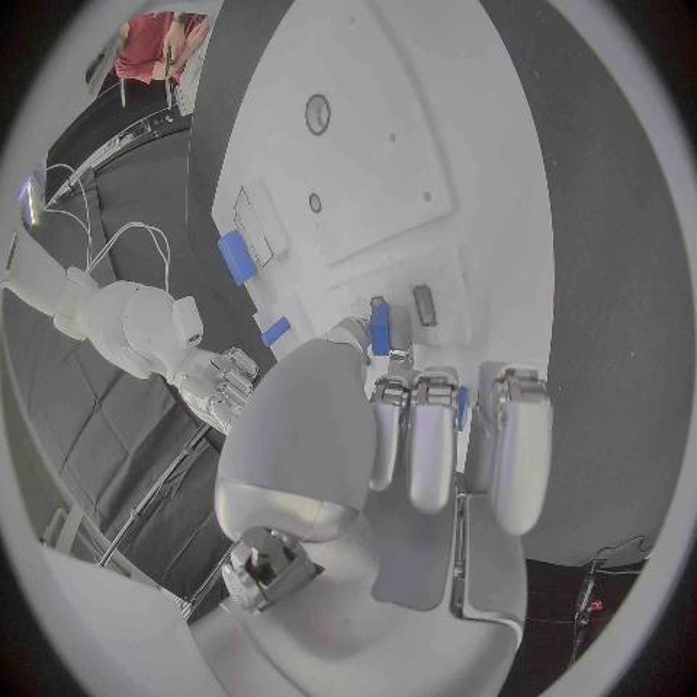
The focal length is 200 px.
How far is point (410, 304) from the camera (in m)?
0.133
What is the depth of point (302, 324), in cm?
24.4
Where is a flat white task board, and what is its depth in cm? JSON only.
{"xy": [394, 180], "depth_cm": 9.7}
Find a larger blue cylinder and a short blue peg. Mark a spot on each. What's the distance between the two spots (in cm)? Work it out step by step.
Larger blue cylinder: pixel (238, 260), depth ≈ 24.2 cm
Short blue peg: pixel (278, 331), depth ≈ 24.7 cm
Gap in the image plane ≈ 10.2 cm
Depth gap = 24.7 − 24.2 = 0.5 cm
Distance = √(gap in the image plane² + depth gap²) = √(10.2² + 0.5²) = 10.2 cm
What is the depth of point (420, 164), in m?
0.084
